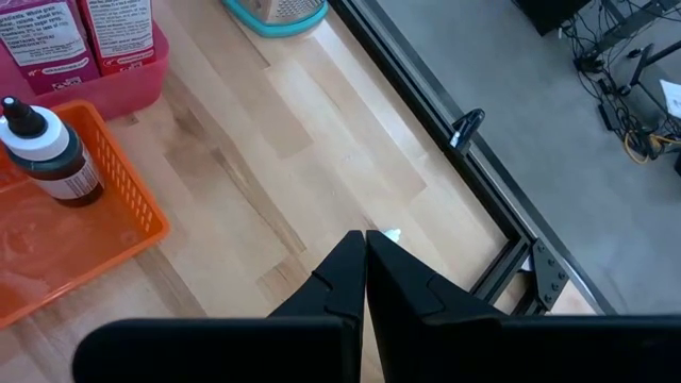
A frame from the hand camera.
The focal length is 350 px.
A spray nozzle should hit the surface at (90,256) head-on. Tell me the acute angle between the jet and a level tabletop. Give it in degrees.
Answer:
89
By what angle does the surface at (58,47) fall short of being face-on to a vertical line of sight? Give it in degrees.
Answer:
86
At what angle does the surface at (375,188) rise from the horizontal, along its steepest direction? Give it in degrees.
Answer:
0
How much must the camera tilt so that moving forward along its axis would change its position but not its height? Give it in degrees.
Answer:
60
